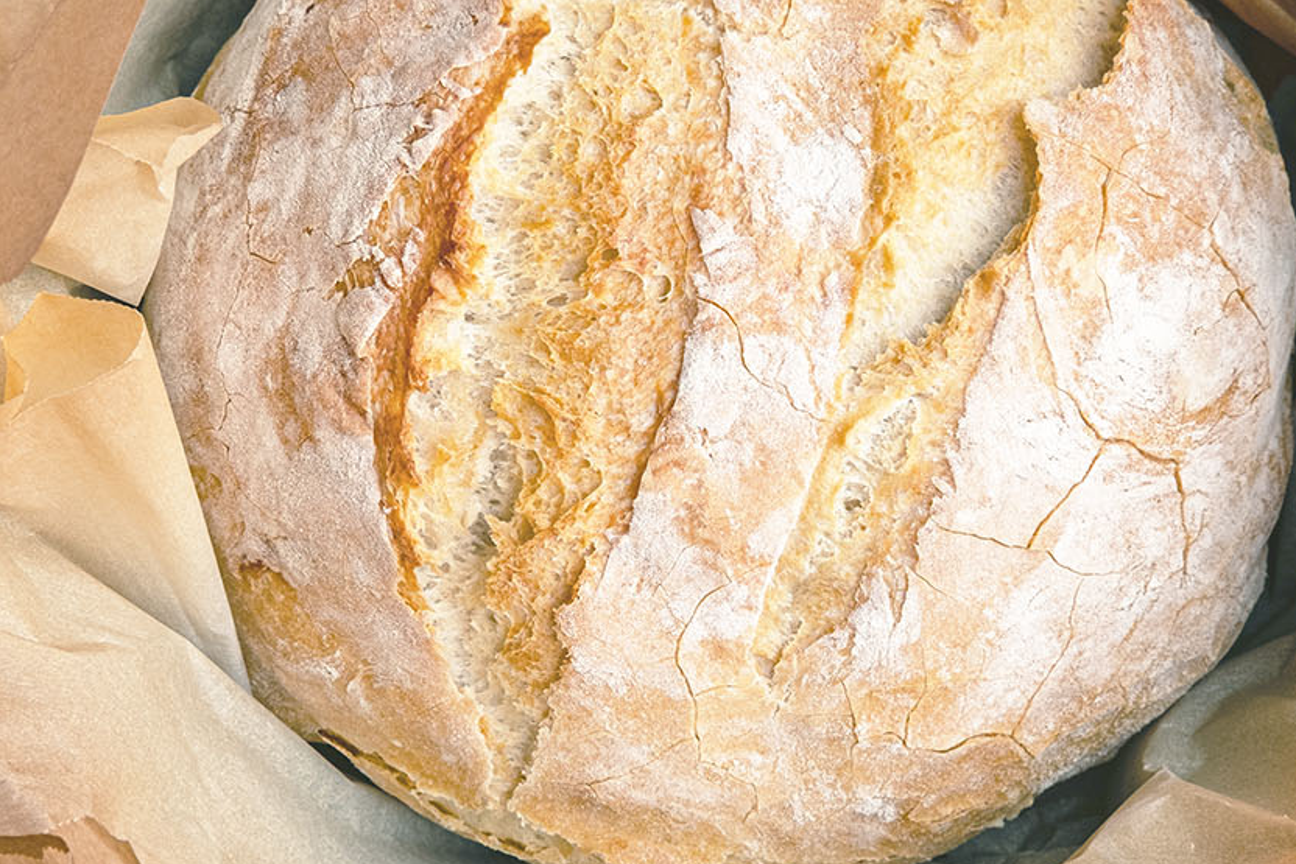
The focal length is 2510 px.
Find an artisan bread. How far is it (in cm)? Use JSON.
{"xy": [731, 340], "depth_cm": 45.4}
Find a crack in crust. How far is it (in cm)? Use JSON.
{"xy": [552, 295], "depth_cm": 46.6}
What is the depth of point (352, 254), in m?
0.466
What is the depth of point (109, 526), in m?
0.483
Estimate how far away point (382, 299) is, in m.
0.463
